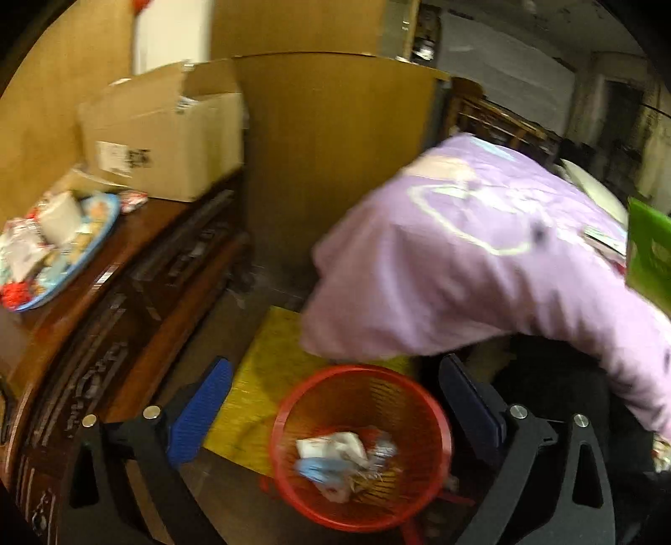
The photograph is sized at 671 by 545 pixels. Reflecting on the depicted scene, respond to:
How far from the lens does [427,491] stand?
20.5 cm

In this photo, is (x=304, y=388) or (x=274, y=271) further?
(x=274, y=271)

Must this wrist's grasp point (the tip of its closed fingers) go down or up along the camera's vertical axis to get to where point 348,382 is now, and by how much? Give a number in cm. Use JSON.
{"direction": "down", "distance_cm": 9.6}

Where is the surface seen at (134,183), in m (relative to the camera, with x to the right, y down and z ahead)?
(-0.408, -0.205, 0.373)

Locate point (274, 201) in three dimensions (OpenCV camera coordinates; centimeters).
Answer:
(-16.1, -22.0, 64.1)

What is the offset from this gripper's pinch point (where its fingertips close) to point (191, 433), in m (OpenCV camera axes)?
(-0.050, 0.017, -0.062)

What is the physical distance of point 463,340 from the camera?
10.85 inches

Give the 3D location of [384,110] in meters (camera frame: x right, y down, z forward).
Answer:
(0.096, -0.345, 0.419)

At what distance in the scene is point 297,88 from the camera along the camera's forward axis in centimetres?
42.2

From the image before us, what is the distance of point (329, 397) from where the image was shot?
342mm

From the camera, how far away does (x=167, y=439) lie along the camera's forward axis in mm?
55

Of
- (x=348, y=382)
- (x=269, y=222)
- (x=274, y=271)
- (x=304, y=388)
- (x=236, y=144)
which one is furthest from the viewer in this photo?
(x=274, y=271)

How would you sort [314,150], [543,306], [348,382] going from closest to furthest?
1. [543,306]
2. [348,382]
3. [314,150]

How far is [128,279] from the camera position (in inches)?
12.28

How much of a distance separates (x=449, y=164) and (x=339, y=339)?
1.042 ft

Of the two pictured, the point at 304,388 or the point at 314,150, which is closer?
the point at 304,388

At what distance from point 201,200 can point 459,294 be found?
1.550 feet

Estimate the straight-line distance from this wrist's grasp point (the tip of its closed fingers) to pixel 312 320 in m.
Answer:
0.226

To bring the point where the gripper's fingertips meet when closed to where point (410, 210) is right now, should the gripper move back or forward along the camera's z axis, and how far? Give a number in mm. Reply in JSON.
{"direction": "forward", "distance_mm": 121}

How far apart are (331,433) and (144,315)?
1.281ft

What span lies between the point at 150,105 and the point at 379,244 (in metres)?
0.438

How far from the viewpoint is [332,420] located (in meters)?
0.397

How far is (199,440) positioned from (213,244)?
54.3cm

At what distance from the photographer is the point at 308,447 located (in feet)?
1.016

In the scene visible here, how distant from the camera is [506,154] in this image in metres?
0.583

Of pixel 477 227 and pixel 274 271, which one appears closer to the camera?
pixel 477 227

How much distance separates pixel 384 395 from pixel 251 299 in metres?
0.581
